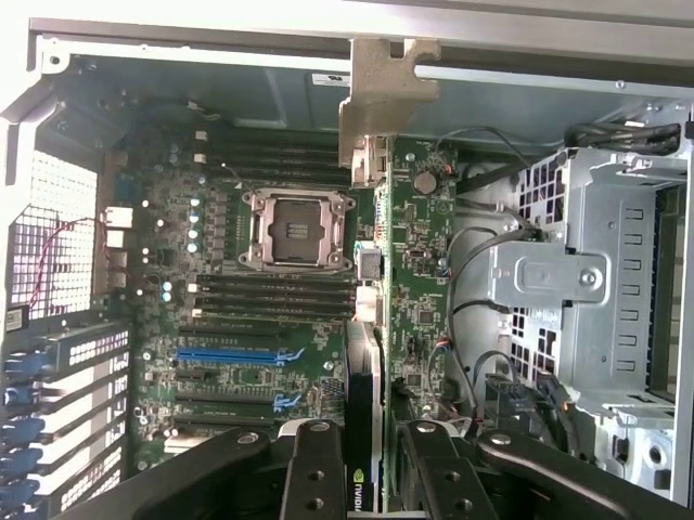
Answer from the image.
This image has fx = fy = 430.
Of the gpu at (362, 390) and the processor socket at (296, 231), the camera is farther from the processor socket.
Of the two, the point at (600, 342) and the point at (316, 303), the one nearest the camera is the point at (600, 342).
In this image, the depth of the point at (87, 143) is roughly 0.311 meters.
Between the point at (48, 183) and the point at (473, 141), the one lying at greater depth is the point at (473, 141).
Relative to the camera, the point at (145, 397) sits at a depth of 0.386 meters.
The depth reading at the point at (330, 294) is 0.386 meters.
